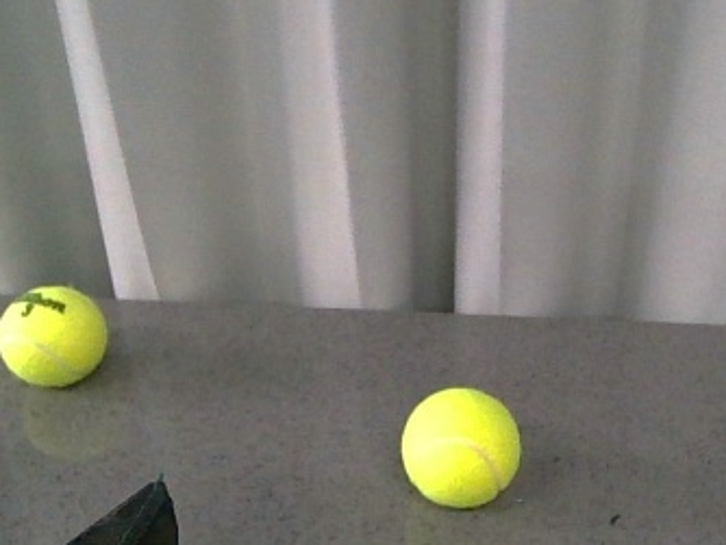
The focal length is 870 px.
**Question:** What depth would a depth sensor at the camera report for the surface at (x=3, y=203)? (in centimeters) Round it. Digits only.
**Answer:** 72

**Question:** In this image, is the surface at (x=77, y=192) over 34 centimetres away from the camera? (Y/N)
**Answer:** Y

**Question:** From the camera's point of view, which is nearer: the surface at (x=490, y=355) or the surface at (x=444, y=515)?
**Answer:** surface at (x=444, y=515)

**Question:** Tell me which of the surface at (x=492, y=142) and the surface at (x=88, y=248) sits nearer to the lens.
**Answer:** surface at (x=492, y=142)

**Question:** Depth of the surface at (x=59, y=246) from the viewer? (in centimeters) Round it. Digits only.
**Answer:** 75

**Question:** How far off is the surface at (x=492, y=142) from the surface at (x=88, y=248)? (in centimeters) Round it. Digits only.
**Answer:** 35

